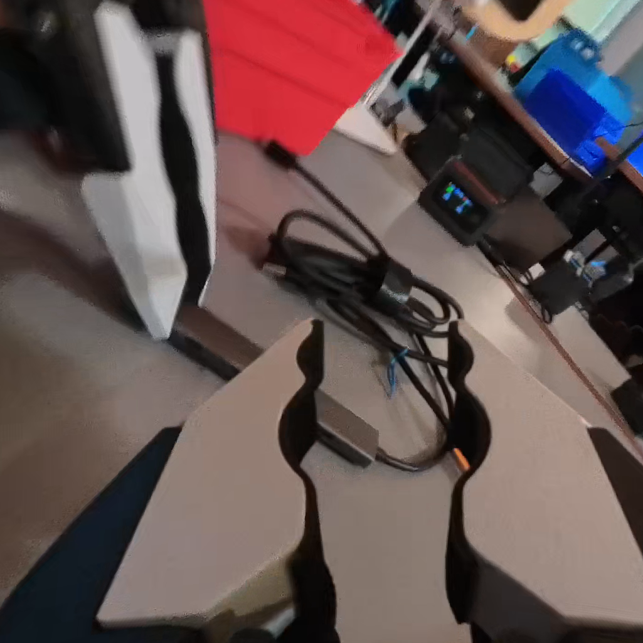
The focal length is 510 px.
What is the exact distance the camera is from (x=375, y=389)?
0.263 metres

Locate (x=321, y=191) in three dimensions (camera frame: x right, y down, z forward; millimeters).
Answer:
(4, -89, 367)

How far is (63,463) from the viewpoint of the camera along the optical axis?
0.154 metres

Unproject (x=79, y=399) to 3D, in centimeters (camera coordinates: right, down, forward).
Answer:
(-7.5, 2.6, 17.1)

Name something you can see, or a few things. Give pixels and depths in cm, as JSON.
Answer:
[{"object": "red bin", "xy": [280, 41], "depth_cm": 31.8}, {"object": "lit screen", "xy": [459, 201], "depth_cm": 49.6}]

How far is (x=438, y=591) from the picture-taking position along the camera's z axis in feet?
0.636

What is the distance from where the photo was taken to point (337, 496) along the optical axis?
0.200m

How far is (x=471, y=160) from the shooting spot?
528 mm

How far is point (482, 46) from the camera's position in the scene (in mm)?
2750

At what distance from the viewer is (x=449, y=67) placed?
2.112 meters

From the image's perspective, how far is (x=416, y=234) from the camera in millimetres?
453
